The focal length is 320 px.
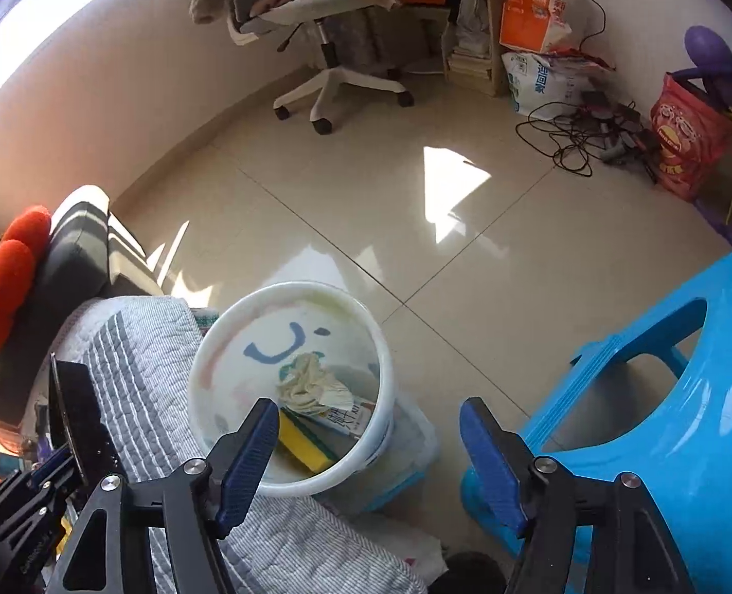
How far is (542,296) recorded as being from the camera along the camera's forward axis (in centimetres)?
54.9

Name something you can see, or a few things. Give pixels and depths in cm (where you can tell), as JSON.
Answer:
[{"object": "crumpled paper ball", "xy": [312, 386]}, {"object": "white trash bin", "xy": [203, 371], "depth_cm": 26.6}, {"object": "blue plastic stool", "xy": [677, 397]}, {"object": "office chair", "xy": [327, 6]}, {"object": "red pumpkin pillow", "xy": [3, 279]}]

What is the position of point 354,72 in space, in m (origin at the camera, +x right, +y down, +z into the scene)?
(-0.045, -0.859, 0.987)

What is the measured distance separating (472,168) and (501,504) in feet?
2.77

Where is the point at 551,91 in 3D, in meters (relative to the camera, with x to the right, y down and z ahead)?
(0.595, -0.690, 0.743)

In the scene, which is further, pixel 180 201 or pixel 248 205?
pixel 180 201

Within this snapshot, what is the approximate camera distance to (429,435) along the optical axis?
0.36m

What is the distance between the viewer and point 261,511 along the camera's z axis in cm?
23.0

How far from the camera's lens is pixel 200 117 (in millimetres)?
1228

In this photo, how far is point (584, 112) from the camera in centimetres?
73.9

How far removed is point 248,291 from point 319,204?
293 mm

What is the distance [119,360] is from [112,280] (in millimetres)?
291

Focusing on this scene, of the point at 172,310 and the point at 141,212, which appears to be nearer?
the point at 172,310

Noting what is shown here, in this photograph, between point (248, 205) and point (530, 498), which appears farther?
point (248, 205)

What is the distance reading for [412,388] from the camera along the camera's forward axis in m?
0.52

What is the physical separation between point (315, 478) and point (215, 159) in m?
1.32

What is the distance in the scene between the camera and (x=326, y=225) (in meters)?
0.76

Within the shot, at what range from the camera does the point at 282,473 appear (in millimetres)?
258
